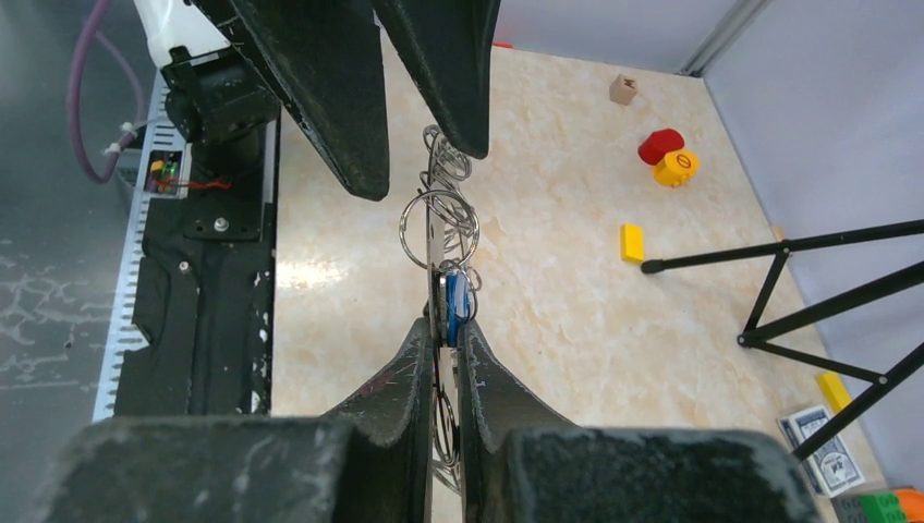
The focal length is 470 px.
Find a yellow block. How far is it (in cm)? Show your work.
Location: (630, 231)
Edges: (631, 224), (631, 262)
Apparent span = 262 - 224 = 38 px
True span: about 5.1 cm
Depth = focal length * true span / apparent span = 470 * 5.1 / 38 = 63.1 cm
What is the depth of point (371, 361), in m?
0.458
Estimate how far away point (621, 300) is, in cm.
57.4
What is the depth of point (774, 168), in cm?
74.1
